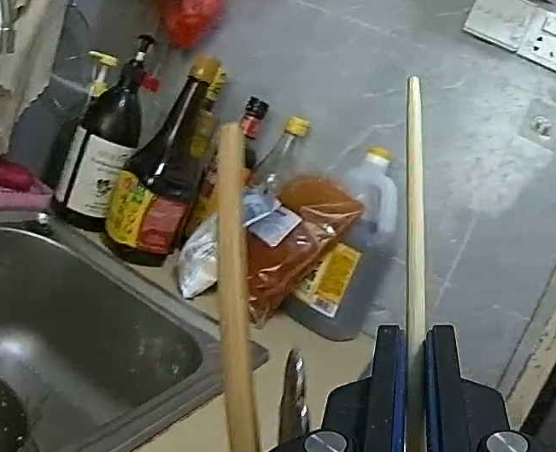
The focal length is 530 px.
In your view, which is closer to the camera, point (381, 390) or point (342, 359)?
point (381, 390)

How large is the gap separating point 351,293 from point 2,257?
442 millimetres

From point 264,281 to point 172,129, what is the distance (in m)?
0.216

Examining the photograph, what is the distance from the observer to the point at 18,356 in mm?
565

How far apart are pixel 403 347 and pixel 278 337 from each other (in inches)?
20.21

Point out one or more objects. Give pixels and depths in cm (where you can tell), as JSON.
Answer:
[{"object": "steel sink", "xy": [82, 314], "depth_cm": 58.4}, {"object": "thick wooden handle", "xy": [236, 297], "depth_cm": 12.9}, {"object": "pale wooden chopstick", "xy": [415, 212]}]

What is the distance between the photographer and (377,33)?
736 mm

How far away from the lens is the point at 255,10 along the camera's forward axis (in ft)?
2.648

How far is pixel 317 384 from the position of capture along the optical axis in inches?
20.81

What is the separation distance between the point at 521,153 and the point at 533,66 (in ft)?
0.428

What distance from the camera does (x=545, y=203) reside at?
661 mm

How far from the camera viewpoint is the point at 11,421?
43.9 cm

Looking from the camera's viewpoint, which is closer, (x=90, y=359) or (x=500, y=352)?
(x=90, y=359)

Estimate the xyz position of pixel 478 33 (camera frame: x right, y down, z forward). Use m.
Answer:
(0.279, -0.279, 0.678)

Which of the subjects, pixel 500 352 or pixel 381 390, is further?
pixel 500 352

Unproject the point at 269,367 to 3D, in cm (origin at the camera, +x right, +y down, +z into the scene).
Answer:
(-1.2, 14.3, 52.3)

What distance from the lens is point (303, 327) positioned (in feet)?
2.207

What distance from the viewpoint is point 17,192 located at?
24.27 inches
